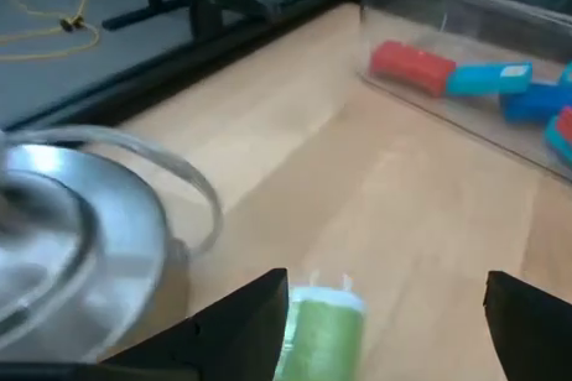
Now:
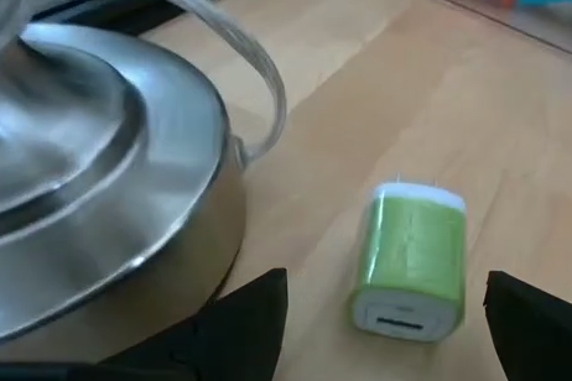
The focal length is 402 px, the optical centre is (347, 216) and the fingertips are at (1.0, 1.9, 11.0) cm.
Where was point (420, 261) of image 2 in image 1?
[320, 358]
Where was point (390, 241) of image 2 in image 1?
[296, 341]
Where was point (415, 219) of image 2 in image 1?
[317, 321]
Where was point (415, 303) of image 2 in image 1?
out of view
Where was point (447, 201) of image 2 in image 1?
[347, 302]
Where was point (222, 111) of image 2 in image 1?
[163, 220]
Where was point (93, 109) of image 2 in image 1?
[59, 229]
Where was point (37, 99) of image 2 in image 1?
[13, 233]
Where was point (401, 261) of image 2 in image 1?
[304, 358]
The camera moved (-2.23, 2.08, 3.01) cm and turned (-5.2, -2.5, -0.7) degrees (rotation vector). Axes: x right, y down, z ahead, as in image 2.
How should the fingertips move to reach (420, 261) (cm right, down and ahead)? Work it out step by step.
Match in image 1: (320, 358)
Lens distortion: small
Without the rotation = (320, 358) rotated by (5.2, 2.5, 0.7) degrees = (337, 318)
Shift in x = 337 − 420 = -83 px
Pixels from centre = 337 − 347 = -10 px
Depth = (focal length × move right − pixels from centre × move ahead) ÷ shift = (402 × (-2.23) − (-10) × 3.01) ÷ (-83) = (-896.46 − (-30.1)) ÷ (-83) = -866.36 ÷ (-83) = 10.4 cm
Right of the camera = (x − centre x) × depth ÷ focal length = (420 − 347) × 10.4 ÷ 402 = 1.9 cm
Down from the camera = (y − centre y) × depth ÷ focal length = (261 − 216) × 10.4 ÷ 402 = 1.2 cm
Offset = (right, down, depth) − fingertips = (1.9, 1.2, 10.4) − (1.0, 1.9, 11.0) = (0.9, -0.7, -0.6) cm
Between the fingers? yes
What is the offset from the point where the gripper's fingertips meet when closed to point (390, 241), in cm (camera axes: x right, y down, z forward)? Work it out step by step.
Match in image 1: (296, 341)
Lens distortion: small
Without the rotation = (296, 341) rotated by (5.2, 2.5, 0.7) degrees = (313, 301)
Shift in x = 313 − 390 = -77 px
Pixels from centre = 313 − 347 = -34 px
Depth = (focal length × move right − pixels from centre × move ahead) ÷ shift = (402 × (-2.23) − (-34) × 3.01) ÷ (-77) = (-896.46 − (-102.34)) ÷ (-77) = -794.12 ÷ (-77) = 10.3 cm
Right of the camera = (x − centre x) × depth ÷ focal length = (390 − 347) × 10.3 ÷ 402 = 1.1 cm
Down from the camera = (y − centre y) × depth ÷ focal length = (241 − 216) × 10.3 ÷ 402 = 0.6 cm
Offset = (right, down, depth) − fingertips = (1.1, 0.6, 10.3) − (1.0, 1.9, 11.0) = (0.1, -1.3, -0.7) cm
Between the fingers? maybe
